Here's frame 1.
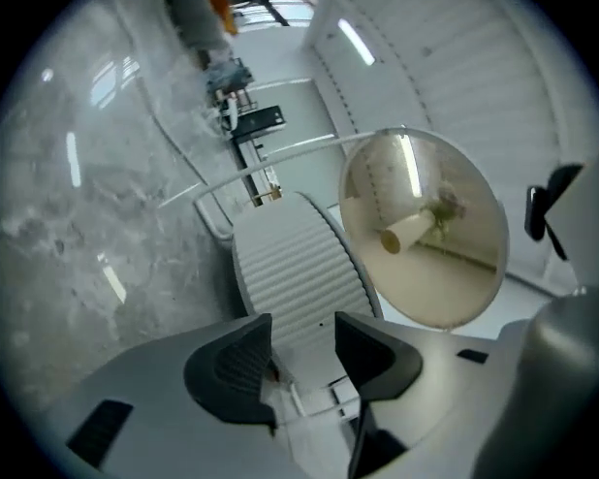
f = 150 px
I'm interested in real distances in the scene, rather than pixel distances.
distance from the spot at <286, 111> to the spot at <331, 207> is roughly 8 ft
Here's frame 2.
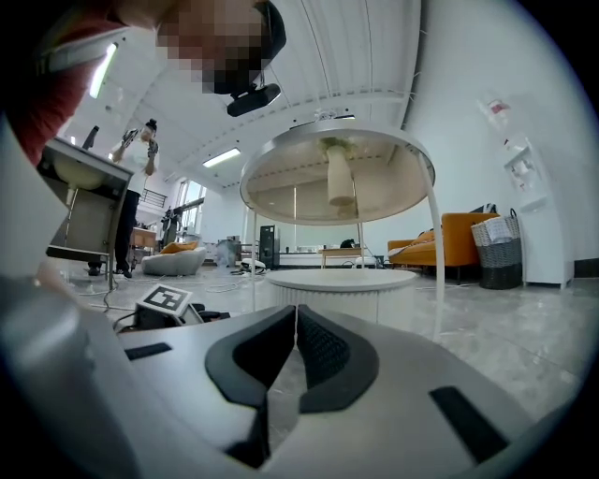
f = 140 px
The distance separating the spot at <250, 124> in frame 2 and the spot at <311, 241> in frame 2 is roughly 10 ft.
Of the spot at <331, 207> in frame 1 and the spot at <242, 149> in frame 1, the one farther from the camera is the spot at <331, 207> in frame 1.
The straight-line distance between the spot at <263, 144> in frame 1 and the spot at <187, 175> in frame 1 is 10 ft.
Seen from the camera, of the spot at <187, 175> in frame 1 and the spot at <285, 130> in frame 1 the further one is the spot at <285, 130> in frame 1.
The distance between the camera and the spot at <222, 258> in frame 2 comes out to 12 ft.
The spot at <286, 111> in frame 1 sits 9 ft from the camera.
